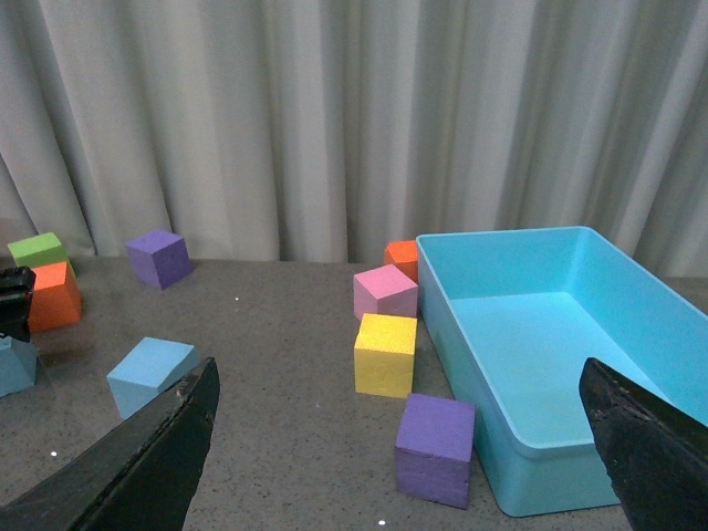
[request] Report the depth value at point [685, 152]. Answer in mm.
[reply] 630 mm
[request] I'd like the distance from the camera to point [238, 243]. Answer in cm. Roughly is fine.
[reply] 70 cm
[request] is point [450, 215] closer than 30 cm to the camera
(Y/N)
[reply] N
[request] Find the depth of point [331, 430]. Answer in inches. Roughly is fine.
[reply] 17 in
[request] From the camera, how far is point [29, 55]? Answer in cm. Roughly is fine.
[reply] 59 cm
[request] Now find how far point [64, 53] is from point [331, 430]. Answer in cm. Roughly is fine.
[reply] 56 cm
